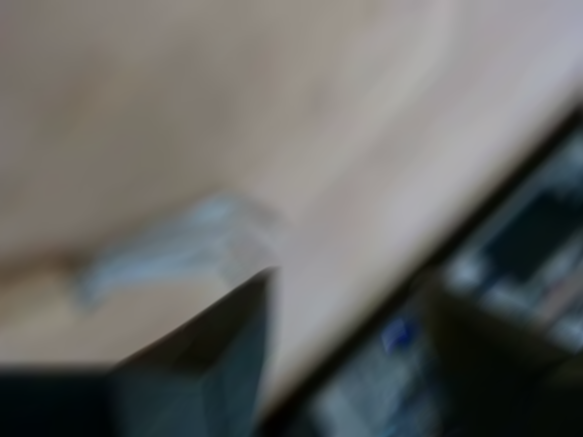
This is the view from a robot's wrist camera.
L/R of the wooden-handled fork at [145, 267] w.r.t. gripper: left
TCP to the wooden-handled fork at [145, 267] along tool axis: 3.2 cm
